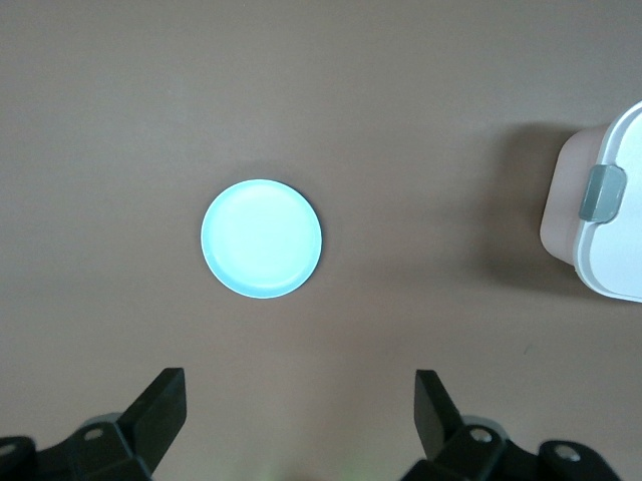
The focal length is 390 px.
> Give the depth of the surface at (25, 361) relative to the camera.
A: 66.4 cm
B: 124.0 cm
A: 66.4 cm
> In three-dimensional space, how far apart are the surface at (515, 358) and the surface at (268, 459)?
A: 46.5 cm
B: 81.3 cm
A: 46.5 cm
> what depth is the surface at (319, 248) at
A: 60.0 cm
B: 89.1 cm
A: 60.0 cm
